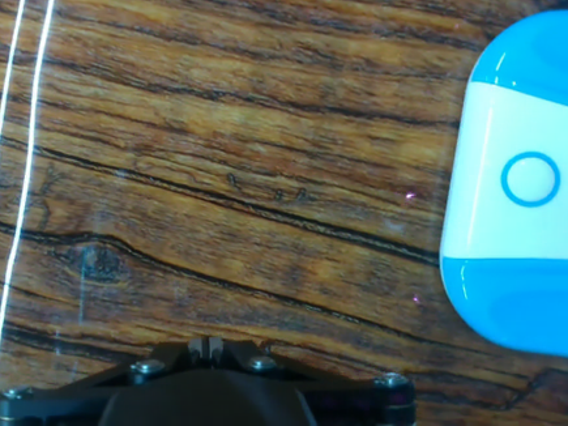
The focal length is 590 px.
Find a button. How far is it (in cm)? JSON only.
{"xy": [530, 178], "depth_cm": 28.1}
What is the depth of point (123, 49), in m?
0.31
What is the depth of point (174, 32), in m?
0.31
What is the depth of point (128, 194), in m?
0.31
